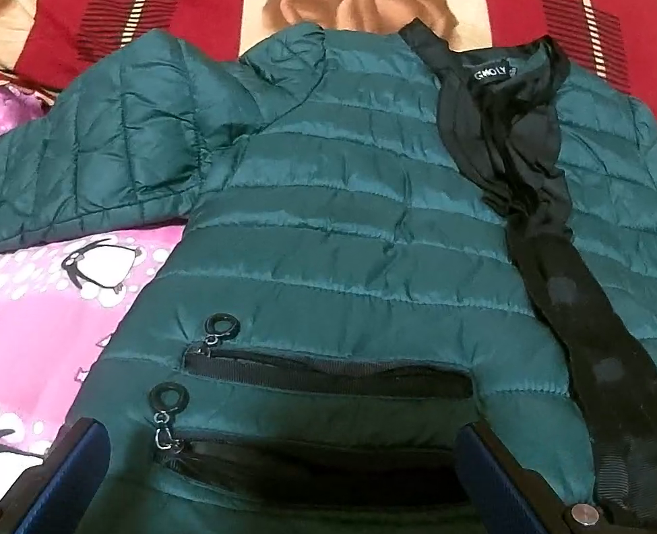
### Depth of pixel (76,304) from the viewer? Tell me briefly.
Maybe 19.2 centimetres.

### Is it pixel (170,73) or pixel (568,365) that's farther from the camera? Tell me briefly.
Pixel (170,73) is the farther one.

### At what distance from the camera does pixel (573,307) appear? Tell me briefly.
It's roughly 19.8 centimetres from the lens.

